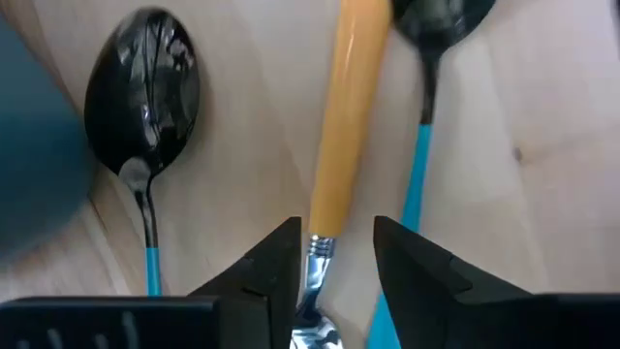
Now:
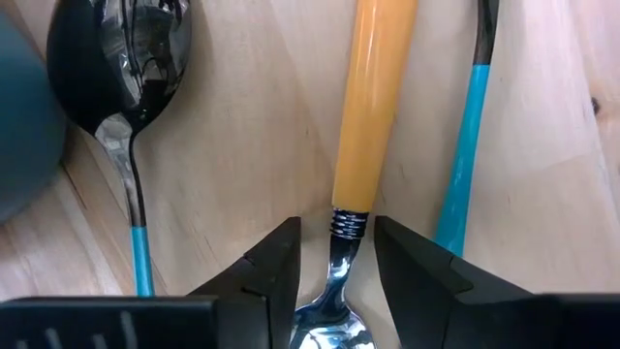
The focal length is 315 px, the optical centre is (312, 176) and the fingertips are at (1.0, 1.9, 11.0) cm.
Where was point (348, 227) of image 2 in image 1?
[321, 249]
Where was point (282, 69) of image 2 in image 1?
[270, 121]
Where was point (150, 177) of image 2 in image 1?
[163, 211]
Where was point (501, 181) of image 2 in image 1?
[443, 215]
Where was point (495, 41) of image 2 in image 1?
[437, 105]
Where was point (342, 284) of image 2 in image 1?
[317, 294]
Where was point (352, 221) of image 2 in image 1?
[324, 244]
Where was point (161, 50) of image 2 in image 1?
[174, 103]
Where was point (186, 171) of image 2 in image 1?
[193, 205]
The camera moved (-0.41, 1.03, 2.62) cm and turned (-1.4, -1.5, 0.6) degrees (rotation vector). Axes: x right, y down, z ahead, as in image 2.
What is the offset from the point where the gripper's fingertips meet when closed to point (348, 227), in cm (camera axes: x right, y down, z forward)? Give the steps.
Match in image 1: (321, 249)
Lens distortion: small
Corrected for the turn = (321, 249) rotated by (1.4, 1.5, -0.6) degrees = (330, 241)
Parallax in x = 330 - 348 = -18 px
Pixels from centre = 330 - 312 = 18 px
Depth = (focal length × move right - pixels from centre × move ahead) / parallax = (315 × (-0.41) - 18 × 2.62) / (-18) = (-129.15 - 47.16) / (-18) = -176.31 / (-18) = 9.8 cm
Right of the camera = (x - centre x) × depth / focal length = (348 - 312) × 9.8 / 315 = 1.1 cm
Down from the camera = (y - centre y) × depth / focal length = (227 - 176) × 9.8 / 315 = 1.6 cm
Offset = (right, down, depth) - fingertips = (1.1, 1.6, 9.8) - (1.0, 1.9, 11.0) = (0.1, -0.3, -1.2) cm
Between the fingers? yes
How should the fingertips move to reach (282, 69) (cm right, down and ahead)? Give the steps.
Match in image 1: (270, 121)
Lens distortion: small
Corrected for the turn = (270, 121) rotated by (1.4, 1.5, -0.6) degrees = (278, 114)
Parallax in y = 114 - 69 = 45 px
Pixels from centre = 114 - 176 = -62 px
Depth = (focal length × move down - pixels from centre × move ahead) / parallax = (315 × 1.03 - (-62) × 2.62) / 45 = (324.45 - (-162.44)) / 45 = 486.89 / 45 = 10.8 cm
Right of the camera = (x - centre x) × depth / focal length = (282 - 312) × 10.8 / 315 = -1.0 cm
Down from the camera = (y - centre y) × depth / focal length = (69 - 176) × 10.8 / 315 = -3.7 cm
Offset = (right, down, depth) - fingertips = (-1.0, -3.7, 10.8) - (1.0, 1.9, 11.0) = (-2.0, -5.6, -0.2) cm
Between the fingers? no
